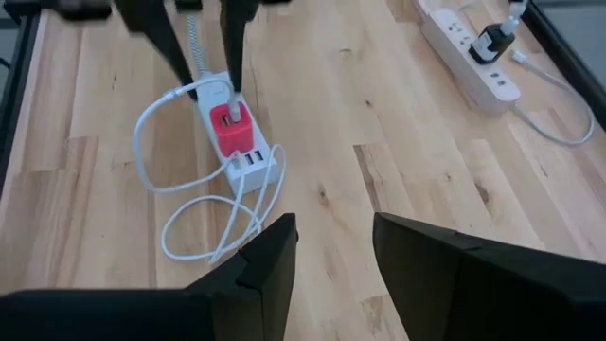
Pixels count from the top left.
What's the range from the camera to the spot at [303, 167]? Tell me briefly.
The depth of the spot at [303, 167] is 348 mm.
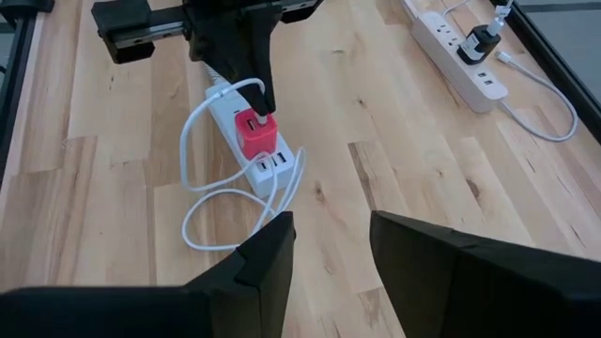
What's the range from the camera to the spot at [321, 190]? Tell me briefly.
The depth of the spot at [321, 190] is 341 mm.
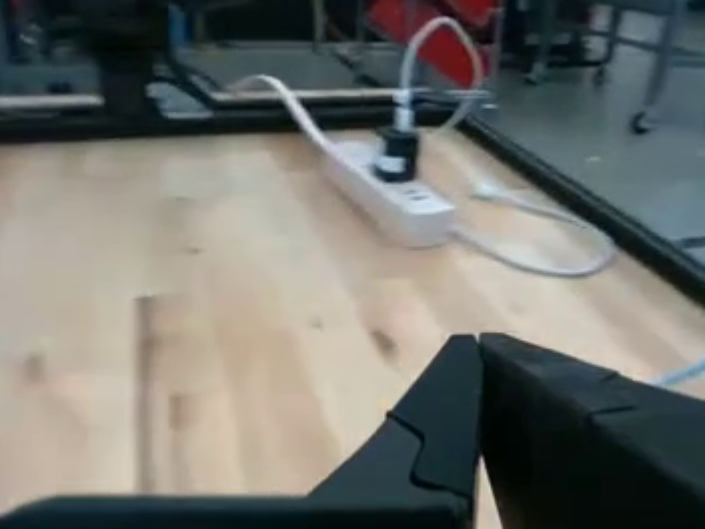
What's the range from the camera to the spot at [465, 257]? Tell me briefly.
The depth of the spot at [465, 257] is 479 mm.
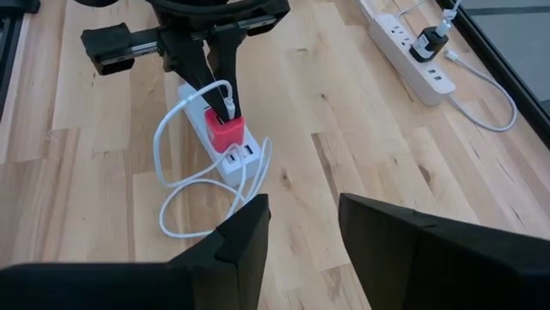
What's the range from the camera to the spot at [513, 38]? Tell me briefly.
The depth of the spot at [513, 38] is 1755 mm.
